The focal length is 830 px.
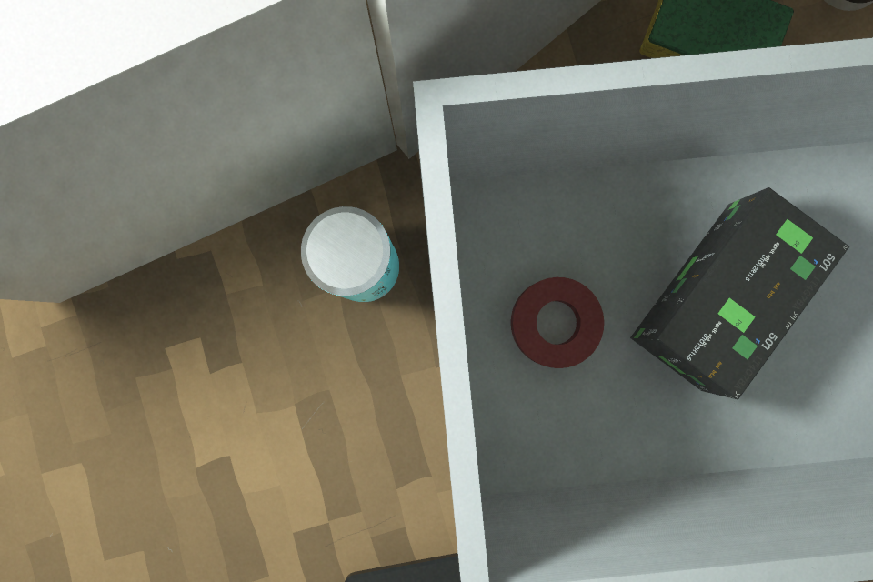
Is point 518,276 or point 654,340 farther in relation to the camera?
point 518,276

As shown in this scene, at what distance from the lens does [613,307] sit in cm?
61.9

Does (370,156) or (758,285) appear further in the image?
(370,156)

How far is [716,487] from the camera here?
0.564 m

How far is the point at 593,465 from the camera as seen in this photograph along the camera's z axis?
61.4 centimetres

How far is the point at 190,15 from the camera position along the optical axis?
307mm

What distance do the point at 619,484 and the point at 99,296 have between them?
0.409m

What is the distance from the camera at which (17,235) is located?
43.2cm

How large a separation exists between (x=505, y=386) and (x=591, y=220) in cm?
14.0

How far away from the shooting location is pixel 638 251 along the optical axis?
621 mm

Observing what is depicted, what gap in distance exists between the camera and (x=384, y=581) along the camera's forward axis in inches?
23.68

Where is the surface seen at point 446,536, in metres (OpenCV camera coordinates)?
(0.008, 0.181, 0.615)

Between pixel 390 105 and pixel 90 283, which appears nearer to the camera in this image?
pixel 390 105

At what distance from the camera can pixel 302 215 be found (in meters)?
0.625

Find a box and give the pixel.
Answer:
[739,293]

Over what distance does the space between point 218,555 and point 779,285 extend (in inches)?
17.24

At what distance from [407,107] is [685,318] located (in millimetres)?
225

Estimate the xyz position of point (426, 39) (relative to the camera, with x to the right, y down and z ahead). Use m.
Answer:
(-0.005, -0.121, 0.401)
